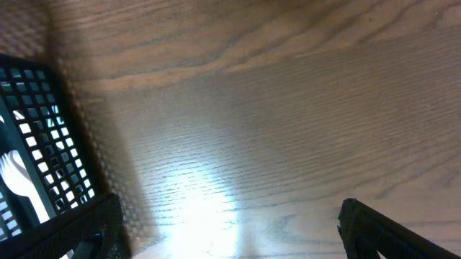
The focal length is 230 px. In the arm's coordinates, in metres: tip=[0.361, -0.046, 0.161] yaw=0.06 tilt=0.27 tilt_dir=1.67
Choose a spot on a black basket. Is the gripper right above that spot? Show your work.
Black basket: at (40, 130)
Going straight down, the gripper lands at: (230, 134)
Error right in the picture ≈ -0.175 m
Error up in the picture ≈ 0.012 m
Picture right, in the arm's axes = (cos(yaw), sin(yaw)) = (cos(0.06), sin(0.06)) = (0.998, 0.060)
Picture up, in the arm's axes = (-sin(yaw), cos(yaw)) = (-0.060, 0.998)
Move = error right * picture right + error up * picture up = -0.175 * (0.998, 0.060) + 0.012 * (-0.060, 0.998) = (-0.175, 0.001) m
Goal = tip + move = (0.361, -0.046) + (-0.175, 0.001) = (0.186, -0.045) m
Distance to move = sqrt((-0.175)^2 + 0.001^2) = 0.175 m
Lined up (within 0.02 m)? 0.175 >= 0.02, so no
